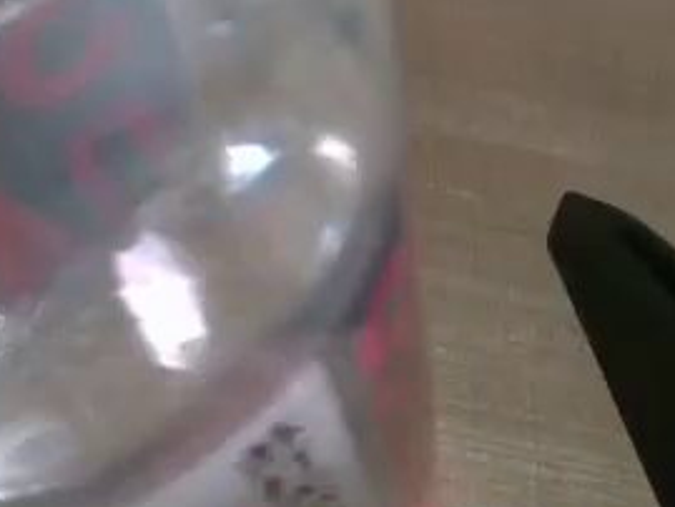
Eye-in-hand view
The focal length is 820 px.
Pixel [467, 119] or pixel [505, 432], farther from camera?
(A) pixel [467, 119]
(B) pixel [505, 432]
A
Under 20 centimeters from the camera, pixel [493, 109]?
(A) Yes
(B) No
B
What depth does the camera see pixel [407, 53] at?
(A) 29.2 centimeters
(B) 18.2 centimeters
(C) 46.6 centimeters
(D) 11.4 centimeters
A
Camera-to-pixel [573, 94] range?
(A) 138.8 centimeters
(B) 65.0 centimeters
(C) 30.4 centimeters
(D) 296.5 centimeters
C
Give me the depth of pixel [656, 89].
(A) 31.7 centimeters
(B) 6.8 centimeters
(C) 14.7 centimeters
(D) 3.1 centimeters
A
camera to pixel [475, 448] distance pls
(A) 38.9 centimeters
(B) 22.9 centimeters
B
Length of the straight line joining pixel [505, 432] and pixel [467, 119]?
(A) 18.8 centimeters
(B) 10.6 centimeters
B
Give an estimate of the distance between pixel [656, 89] and pixel [573, 94]. (in centimetres)
3.3 centimeters
